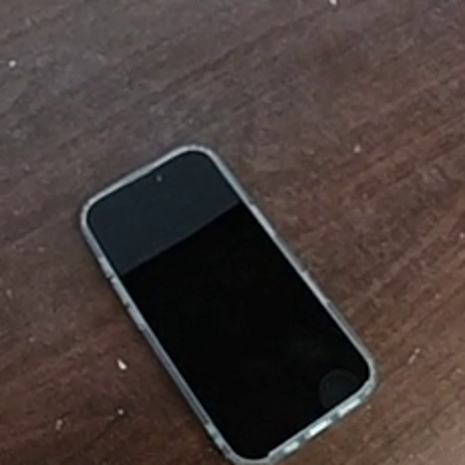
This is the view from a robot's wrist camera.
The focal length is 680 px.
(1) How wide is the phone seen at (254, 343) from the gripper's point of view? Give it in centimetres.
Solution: about 7.4 cm
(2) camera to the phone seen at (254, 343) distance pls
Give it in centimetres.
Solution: about 28.6 cm
